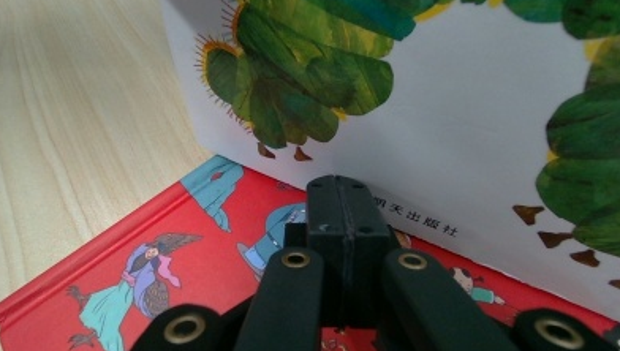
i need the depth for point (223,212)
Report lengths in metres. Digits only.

0.119

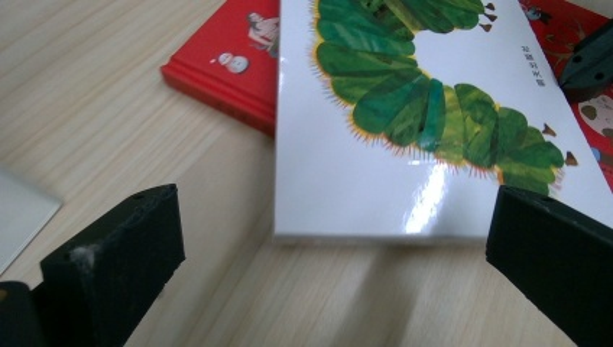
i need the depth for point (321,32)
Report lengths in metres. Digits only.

0.136

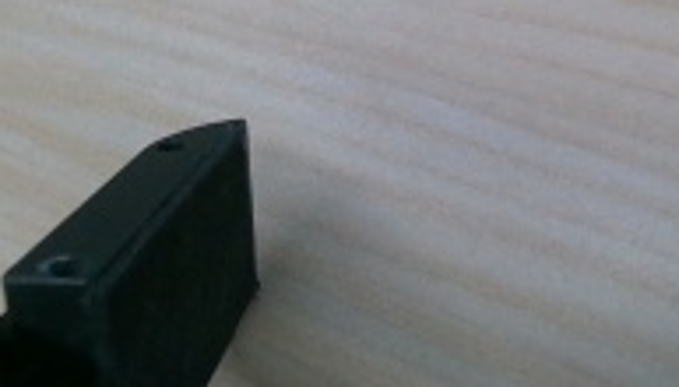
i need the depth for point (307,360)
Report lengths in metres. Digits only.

0.102

